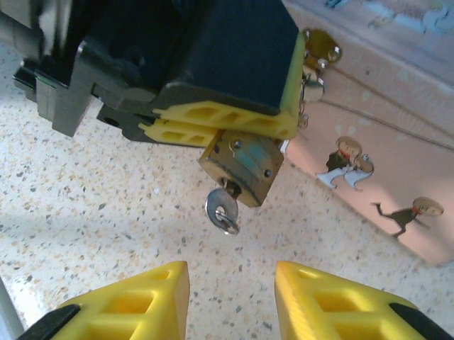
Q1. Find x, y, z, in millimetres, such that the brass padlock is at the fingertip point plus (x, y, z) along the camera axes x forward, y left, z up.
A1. (10, -4, 37)

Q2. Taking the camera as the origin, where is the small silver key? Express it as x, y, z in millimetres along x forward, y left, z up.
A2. (100, 2, -13)

